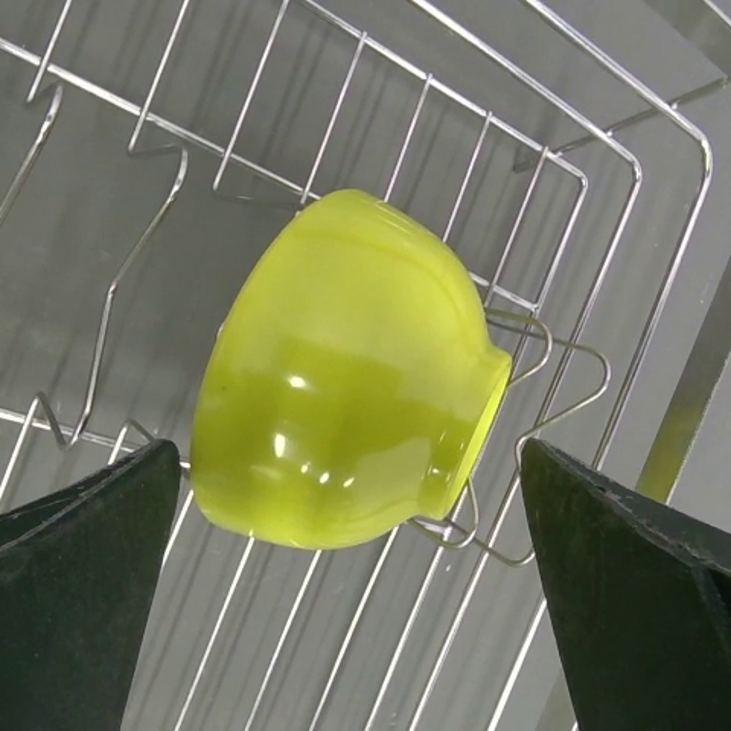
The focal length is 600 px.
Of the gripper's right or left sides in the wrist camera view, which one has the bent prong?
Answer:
right
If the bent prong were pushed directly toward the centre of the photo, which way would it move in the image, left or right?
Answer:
left
